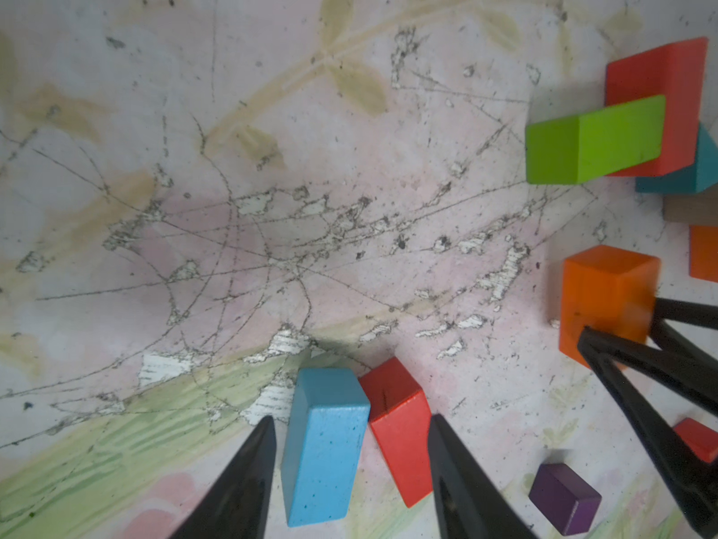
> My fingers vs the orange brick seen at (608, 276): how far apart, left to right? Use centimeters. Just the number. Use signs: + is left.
-12.7
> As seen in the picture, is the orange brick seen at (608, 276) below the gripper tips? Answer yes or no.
no
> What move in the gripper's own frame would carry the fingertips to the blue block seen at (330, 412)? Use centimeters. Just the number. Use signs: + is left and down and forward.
[1.0, 2.2, 2.5]
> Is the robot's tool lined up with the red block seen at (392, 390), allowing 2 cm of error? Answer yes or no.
no
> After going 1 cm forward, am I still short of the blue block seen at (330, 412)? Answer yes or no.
yes
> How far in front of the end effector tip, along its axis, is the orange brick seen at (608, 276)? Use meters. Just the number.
0.069
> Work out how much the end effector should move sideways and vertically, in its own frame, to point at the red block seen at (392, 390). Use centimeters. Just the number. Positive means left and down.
[-1.9, 3.0]
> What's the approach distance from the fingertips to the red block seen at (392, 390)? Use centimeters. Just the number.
4.3
